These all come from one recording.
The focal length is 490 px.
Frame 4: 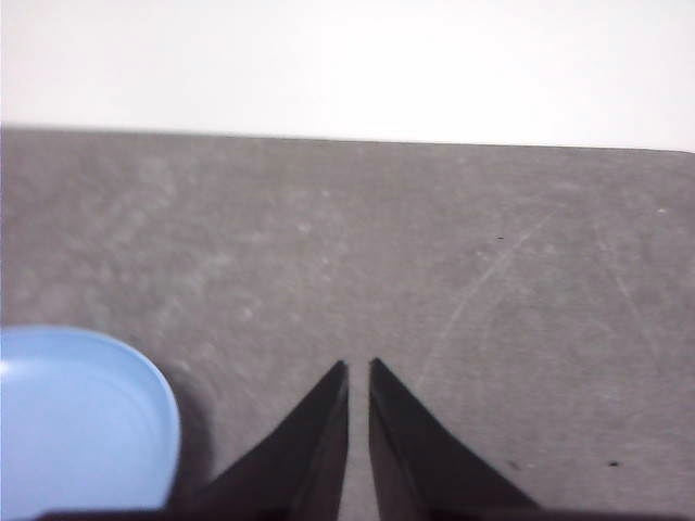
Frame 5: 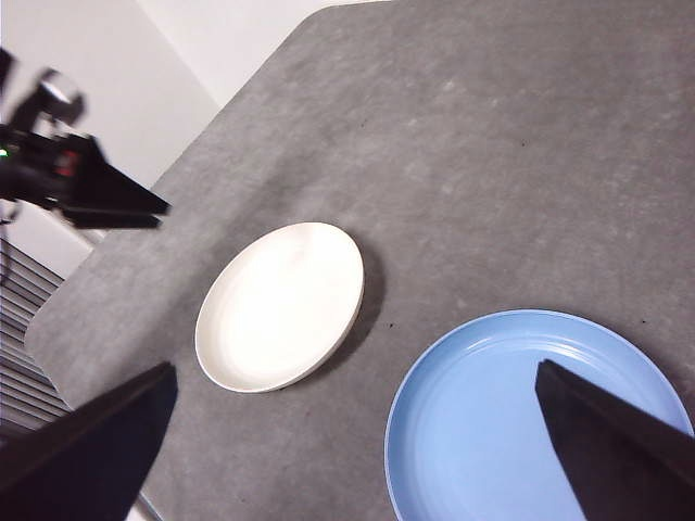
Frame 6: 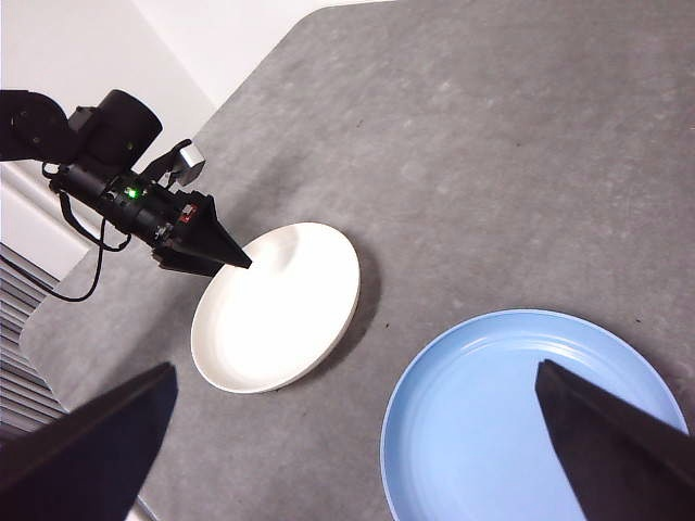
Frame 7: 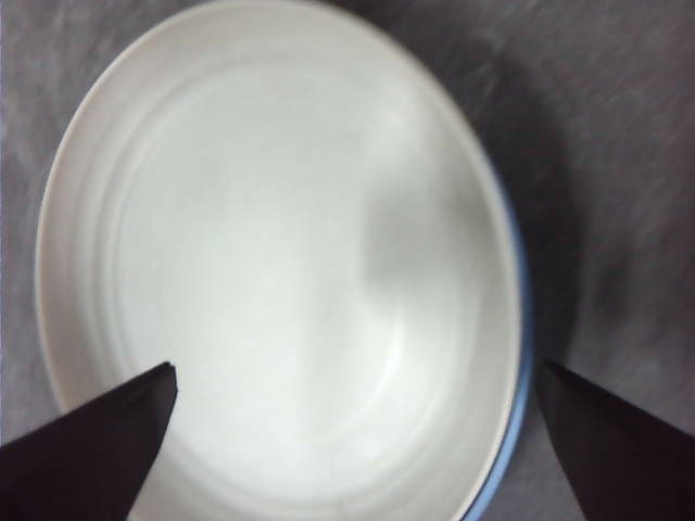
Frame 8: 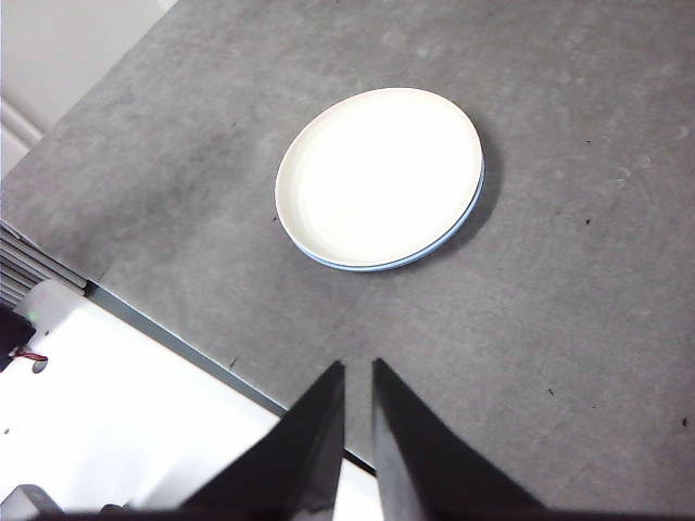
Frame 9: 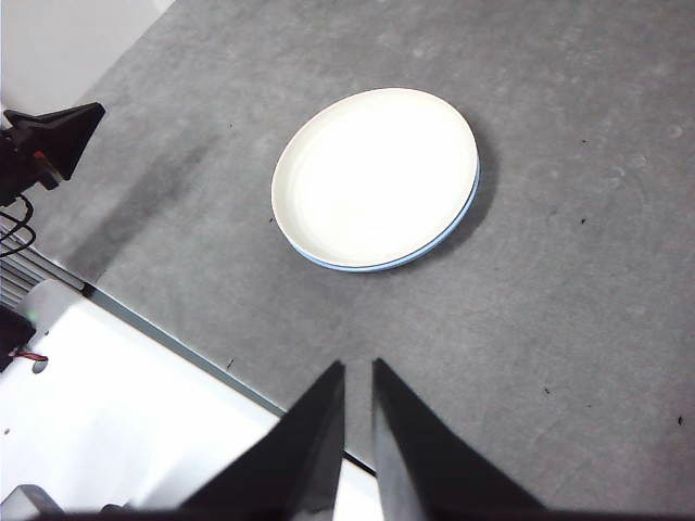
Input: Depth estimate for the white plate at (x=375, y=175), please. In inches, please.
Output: 19.3
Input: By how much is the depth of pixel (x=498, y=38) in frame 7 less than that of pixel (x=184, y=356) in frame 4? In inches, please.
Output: 5.7
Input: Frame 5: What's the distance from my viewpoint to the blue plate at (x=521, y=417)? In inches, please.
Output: 14.0
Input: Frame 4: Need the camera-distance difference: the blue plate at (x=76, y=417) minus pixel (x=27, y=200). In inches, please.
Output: -9.1
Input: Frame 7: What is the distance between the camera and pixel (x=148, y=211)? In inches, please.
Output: 8.7
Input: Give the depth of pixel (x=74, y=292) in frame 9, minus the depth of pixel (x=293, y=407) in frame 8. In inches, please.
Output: 17.8
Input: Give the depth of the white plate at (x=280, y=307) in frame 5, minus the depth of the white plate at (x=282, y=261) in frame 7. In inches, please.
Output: 12.9
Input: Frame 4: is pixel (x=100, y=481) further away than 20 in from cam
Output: No.
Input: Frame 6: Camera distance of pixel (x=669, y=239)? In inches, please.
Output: 15.4
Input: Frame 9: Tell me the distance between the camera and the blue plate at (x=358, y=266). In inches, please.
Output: 16.5
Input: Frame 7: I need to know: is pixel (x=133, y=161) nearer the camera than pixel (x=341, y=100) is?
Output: No.
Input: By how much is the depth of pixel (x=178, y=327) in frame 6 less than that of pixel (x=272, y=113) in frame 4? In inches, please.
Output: 4.3
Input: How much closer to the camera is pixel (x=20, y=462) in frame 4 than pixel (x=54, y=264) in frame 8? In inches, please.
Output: 13.9
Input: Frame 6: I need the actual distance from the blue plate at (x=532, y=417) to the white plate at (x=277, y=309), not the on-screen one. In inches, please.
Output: 10.7
